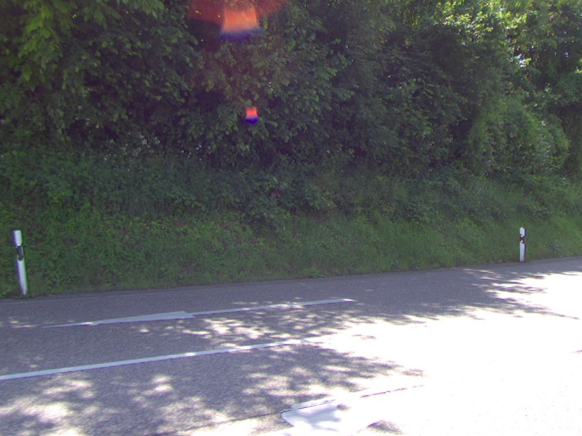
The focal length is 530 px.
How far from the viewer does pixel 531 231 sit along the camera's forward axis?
19.4m

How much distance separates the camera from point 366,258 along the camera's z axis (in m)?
13.1

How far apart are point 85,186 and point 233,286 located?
186 inches

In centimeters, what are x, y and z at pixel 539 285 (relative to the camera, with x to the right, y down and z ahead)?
(462, 120, 1008)

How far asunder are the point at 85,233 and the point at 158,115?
4189 mm

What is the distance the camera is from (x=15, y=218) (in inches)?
345

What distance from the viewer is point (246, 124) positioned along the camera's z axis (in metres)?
15.3

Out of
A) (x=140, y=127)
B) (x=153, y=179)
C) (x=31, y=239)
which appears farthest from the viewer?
(x=140, y=127)

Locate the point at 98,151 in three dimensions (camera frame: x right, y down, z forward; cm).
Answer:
(-461, -155, 1233)

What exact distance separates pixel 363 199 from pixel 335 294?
7721mm

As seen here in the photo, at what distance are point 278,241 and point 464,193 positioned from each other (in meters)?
9.18

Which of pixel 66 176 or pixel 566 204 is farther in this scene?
pixel 566 204

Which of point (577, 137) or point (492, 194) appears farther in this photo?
point (577, 137)

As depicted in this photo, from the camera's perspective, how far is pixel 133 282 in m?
8.79

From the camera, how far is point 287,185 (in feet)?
47.1

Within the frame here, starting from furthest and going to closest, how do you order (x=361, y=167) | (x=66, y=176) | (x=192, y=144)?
(x=361, y=167)
(x=192, y=144)
(x=66, y=176)

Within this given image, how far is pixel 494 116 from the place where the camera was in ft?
75.5

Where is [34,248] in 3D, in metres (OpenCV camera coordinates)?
(-4.84, 0.55, 9.67)

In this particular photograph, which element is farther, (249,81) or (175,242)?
(249,81)

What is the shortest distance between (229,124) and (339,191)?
146 inches

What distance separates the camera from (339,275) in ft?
34.3

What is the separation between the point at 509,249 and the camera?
57.3 feet

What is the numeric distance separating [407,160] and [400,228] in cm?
408
